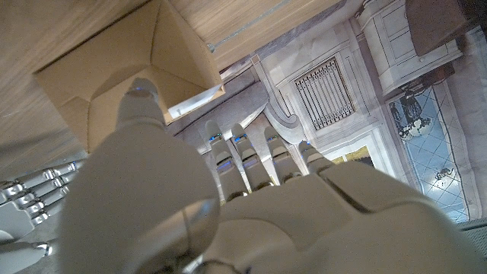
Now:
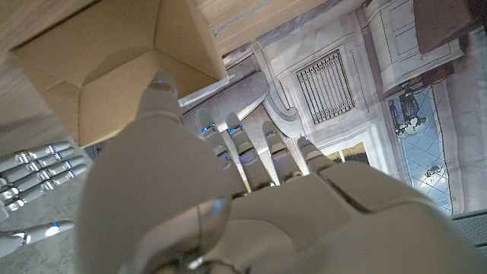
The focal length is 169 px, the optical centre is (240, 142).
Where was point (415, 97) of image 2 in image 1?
[416, 98]
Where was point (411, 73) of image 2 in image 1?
[410, 75]
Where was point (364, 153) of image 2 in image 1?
[368, 157]
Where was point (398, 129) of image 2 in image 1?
[402, 132]
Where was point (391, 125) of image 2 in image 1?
[394, 127]
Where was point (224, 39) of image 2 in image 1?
[222, 54]
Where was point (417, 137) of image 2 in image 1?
[422, 139]
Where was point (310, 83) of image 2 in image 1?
[309, 90]
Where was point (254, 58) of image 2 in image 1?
[253, 69]
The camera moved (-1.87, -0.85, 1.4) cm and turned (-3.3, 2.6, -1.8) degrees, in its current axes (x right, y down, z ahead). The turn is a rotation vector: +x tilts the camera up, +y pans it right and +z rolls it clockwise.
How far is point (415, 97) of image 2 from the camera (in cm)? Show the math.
Match in image 1: (416, 98)
Lens distortion: small
With the camera's turn undone = (416, 98) rotated by (3.3, -2.6, 1.8) degrees = (405, 95)
Disparity in x = 405 - 415 = -10 px
Pixels from centre = 405 - 240 = 165 px
Depth = (focal length × move right - pixels from centre × move ahead) / disparity = (169 × (-1.87) - 165 × 1.4) / (-10) = (-316.03 - 231) / (-10) = -547.03 / (-10) = 54.7 cm
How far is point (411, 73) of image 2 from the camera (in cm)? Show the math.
Match in image 1: (410, 75)
Lens distortion: small, but non-square pixels can throw off triangulation
Depth ≈ 52.5 cm
